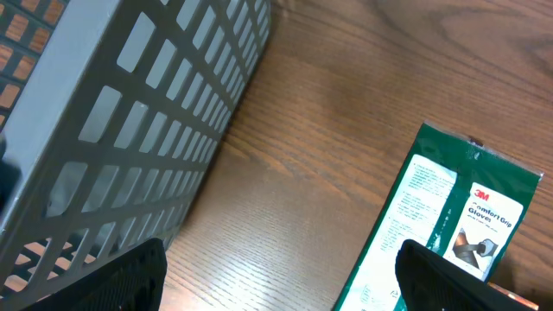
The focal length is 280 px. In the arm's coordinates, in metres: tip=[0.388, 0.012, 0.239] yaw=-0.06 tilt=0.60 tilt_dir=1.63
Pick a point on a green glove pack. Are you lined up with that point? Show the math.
Green glove pack: at (463, 188)
Going straight down, the gripper lands at: (293, 213)
Offset right in the picture ≈ 0.191 m
Offset up in the picture ≈ 0.029 m
Picture right, in the arm's axes = (cos(yaw), sin(yaw)) = (cos(-0.06), sin(-0.06)) = (0.998, -0.060)
Picture up, in the arm's axes = (-sin(yaw), cos(yaw)) = (0.060, 0.998)
Move = offset right * picture right + offset up * picture up = 0.191 * (0.998, -0.060) + 0.029 * (0.060, 0.998) = (0.192, 0.017) m
Goal = tip + move = (0.388, 0.012) + (0.192, 0.017) = (0.580, 0.029) m
Distance to move = sqrt(0.192^2 + 0.017^2) = 0.193 m
Lined up (within 0.02 m)? 0.193 >= 0.02, so no
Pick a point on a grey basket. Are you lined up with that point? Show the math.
Grey basket: at (119, 116)
Going straight down, the gripper lands at: (293, 213)
Offset right in the picture ≈ -0.077 m
Offset up in the picture ≈ 0.057 m
Picture right, in the arm's axes = (cos(yaw), sin(yaw)) = (cos(-0.06), sin(-0.06)) = (0.998, -0.060)
Picture up, in the arm's axes = (-sin(yaw), cos(yaw)) = (0.060, 0.998)
Move = offset right * picture right + offset up * picture up = -0.077 * (0.998, -0.060) + 0.057 * (0.060, 0.998) = (-0.073, 0.062) m
Goal = tip + move = (0.388, 0.012) + (-0.073, 0.062) = (0.315, 0.074) m
Distance to move = sqrt((-0.073)^2 + 0.062^2) = 0.096 m
Lined up (within 0.02 m)? 0.096 >= 0.02, so no
